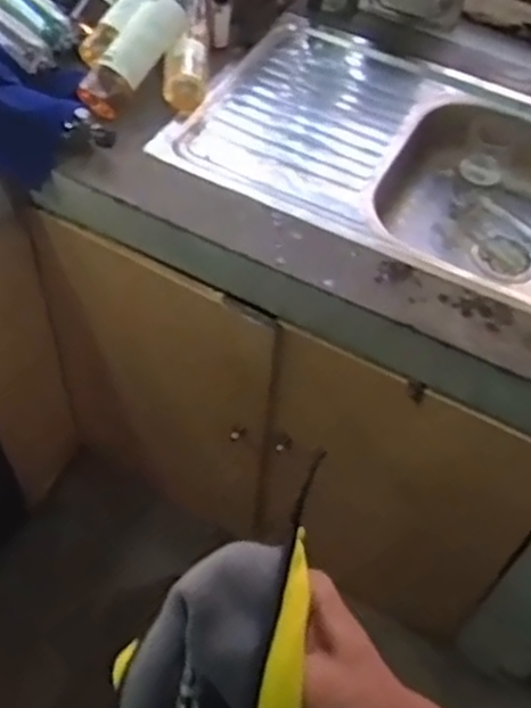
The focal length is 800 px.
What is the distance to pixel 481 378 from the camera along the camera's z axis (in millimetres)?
964

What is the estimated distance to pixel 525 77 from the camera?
127.6cm

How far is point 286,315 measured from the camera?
1072 mm

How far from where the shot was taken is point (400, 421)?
3.691 ft

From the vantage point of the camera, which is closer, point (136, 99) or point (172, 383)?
point (136, 99)

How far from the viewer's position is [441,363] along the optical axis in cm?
97.8

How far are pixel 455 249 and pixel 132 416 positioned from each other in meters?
0.674

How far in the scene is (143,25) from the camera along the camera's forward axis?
3.625ft

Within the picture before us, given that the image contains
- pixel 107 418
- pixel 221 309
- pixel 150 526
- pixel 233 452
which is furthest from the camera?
pixel 150 526

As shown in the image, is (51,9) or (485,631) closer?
(51,9)

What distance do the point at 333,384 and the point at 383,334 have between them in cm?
15.9

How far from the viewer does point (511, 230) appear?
3.955 feet

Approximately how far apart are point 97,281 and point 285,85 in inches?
18.45

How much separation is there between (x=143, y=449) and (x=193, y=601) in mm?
1166

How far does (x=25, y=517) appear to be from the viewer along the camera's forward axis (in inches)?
66.45

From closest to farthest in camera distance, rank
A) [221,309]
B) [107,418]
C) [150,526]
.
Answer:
[221,309] → [107,418] → [150,526]

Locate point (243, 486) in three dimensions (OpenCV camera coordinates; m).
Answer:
(-0.040, 0.237, 1.485)

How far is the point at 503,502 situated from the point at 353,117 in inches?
25.27

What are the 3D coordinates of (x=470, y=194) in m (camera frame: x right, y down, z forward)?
(0.315, -0.248, 1.211)

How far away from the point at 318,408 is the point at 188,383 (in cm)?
25.3

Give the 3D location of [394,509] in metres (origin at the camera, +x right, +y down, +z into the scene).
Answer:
(0.205, 0.243, 1.293)

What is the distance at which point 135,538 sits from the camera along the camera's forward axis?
173.7 centimetres

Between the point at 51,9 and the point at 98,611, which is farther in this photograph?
the point at 98,611
